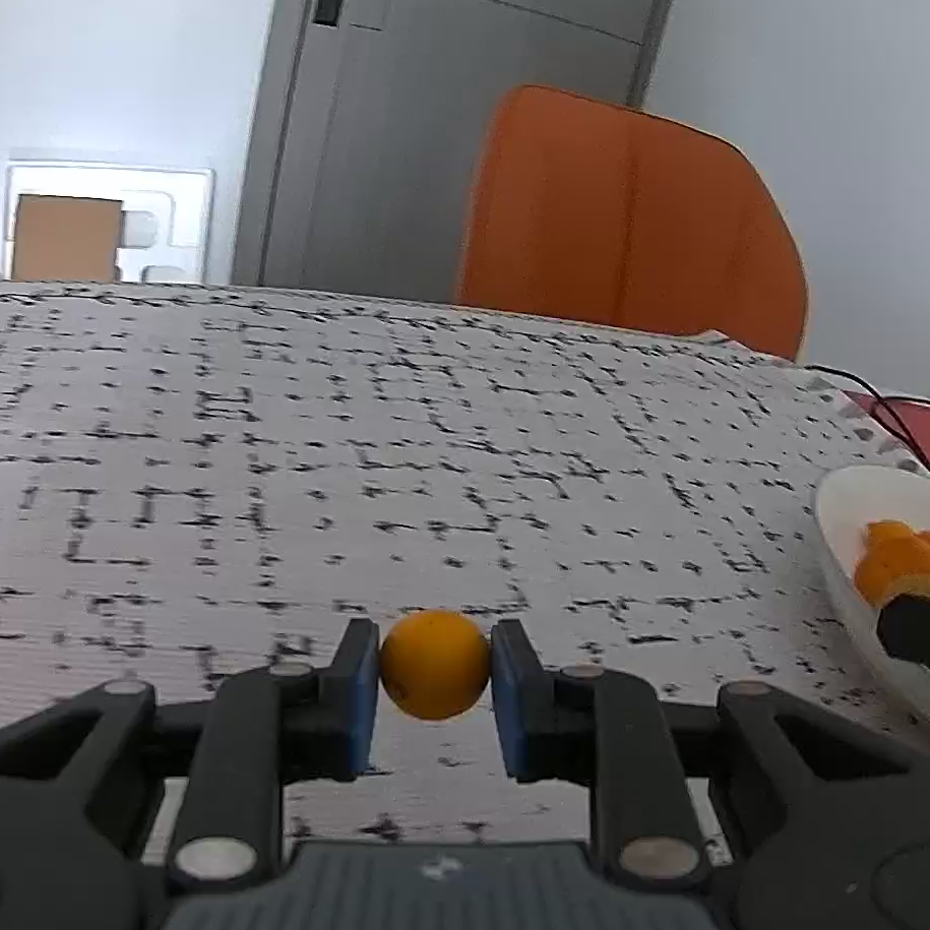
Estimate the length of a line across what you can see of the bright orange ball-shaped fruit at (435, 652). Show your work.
Physical span ≈ 2.0 cm
Opposite edges: (435, 611), (435, 720)
Span in pixels = 720 − 611 = 109 px
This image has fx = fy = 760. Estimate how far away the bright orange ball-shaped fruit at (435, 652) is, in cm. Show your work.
Depth = focal length × physical span / span in pixels = 760 × 2.0 / 109 = 13.9 cm
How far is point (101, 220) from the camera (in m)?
1.449
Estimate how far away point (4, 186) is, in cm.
136.6
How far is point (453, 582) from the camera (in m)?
0.269
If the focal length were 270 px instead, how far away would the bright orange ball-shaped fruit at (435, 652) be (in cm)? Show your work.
Depth = focal length × physical span / span in pixels = 270 × 2.0 / 109 = 5.0 cm
